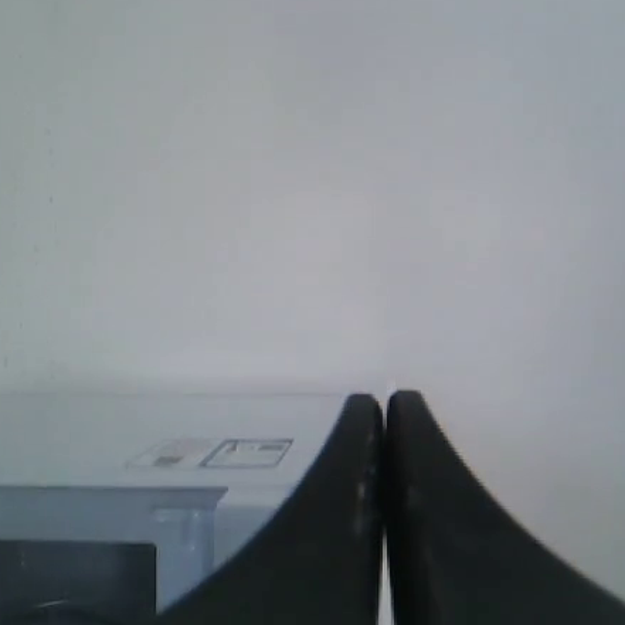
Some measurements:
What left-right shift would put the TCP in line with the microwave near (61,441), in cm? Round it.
left: 22 centimetres
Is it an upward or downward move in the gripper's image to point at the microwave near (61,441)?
down
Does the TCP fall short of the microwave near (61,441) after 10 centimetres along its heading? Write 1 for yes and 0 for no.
1
